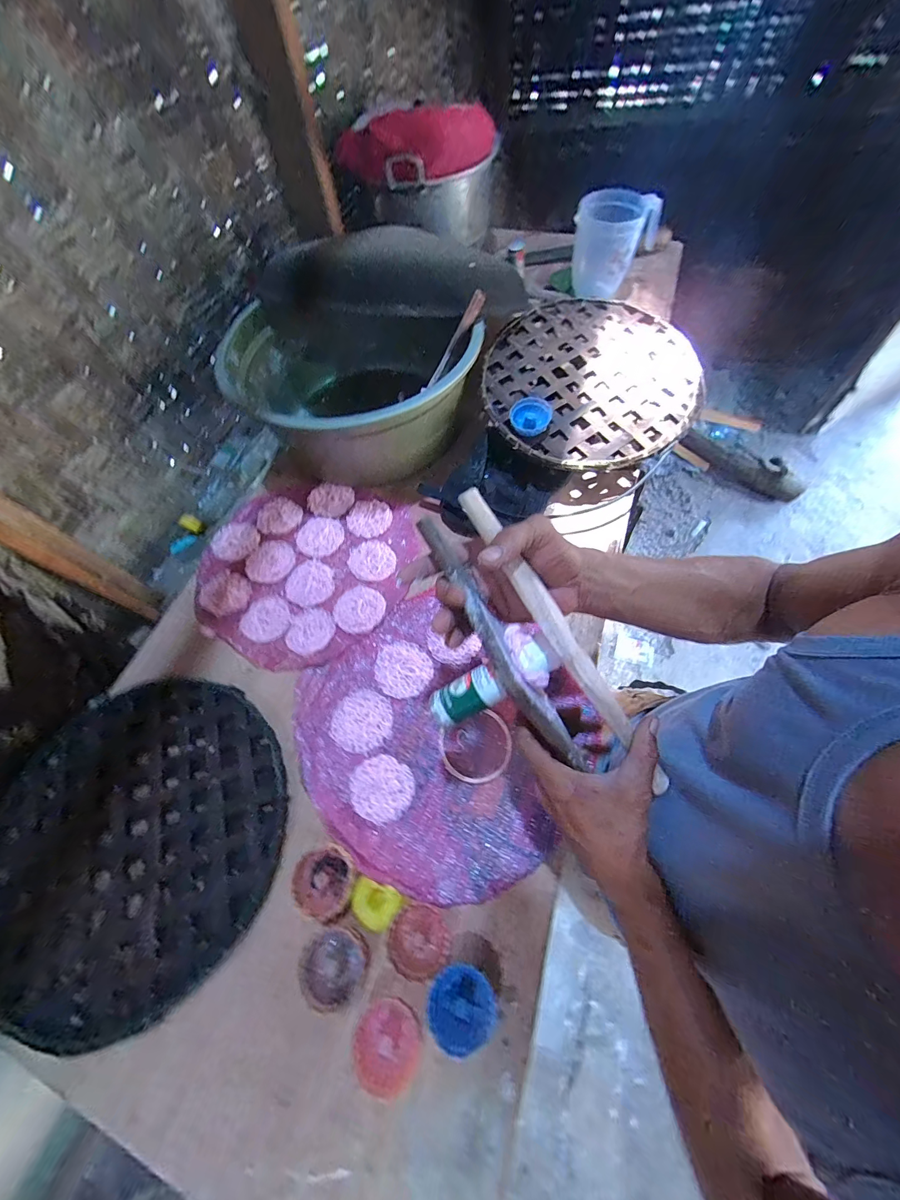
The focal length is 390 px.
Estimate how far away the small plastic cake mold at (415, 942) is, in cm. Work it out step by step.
Endpoints: (419, 903), (419, 983)
True span ≈ 8.0 cm
Span in the image = 983 − 903 = 80 px
Depth = focal length × true span ÷ span in the image = 390 × 8.0 ÷ 80 = 39.0 cm
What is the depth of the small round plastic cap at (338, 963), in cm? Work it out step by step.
Endpoints: (334, 925), (334, 1011)
True span ≈ 8.5 cm
Span in the image = 1011 − 925 = 86 px
Depth = focal length × true span ÷ span in the image = 390 × 8.5 ÷ 86 = 38.5 cm
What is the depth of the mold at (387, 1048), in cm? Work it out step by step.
Endpoints: (387, 997), (387, 1100)
True span ≈ 9.5 cm
Span in the image = 1100 − 997 = 103 px
Depth = focal length × true span ÷ span in the image = 390 × 9.5 ÷ 103 = 36.0 cm
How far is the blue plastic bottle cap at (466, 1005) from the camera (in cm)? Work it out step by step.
Endpoints: (461, 963), (461, 1059)
True span ≈ 9.0 cm
Span in the image = 1059 − 963 = 96 px
Depth = focal length × true span ÷ span in the image = 390 × 9.0 ÷ 96 = 36.6 cm
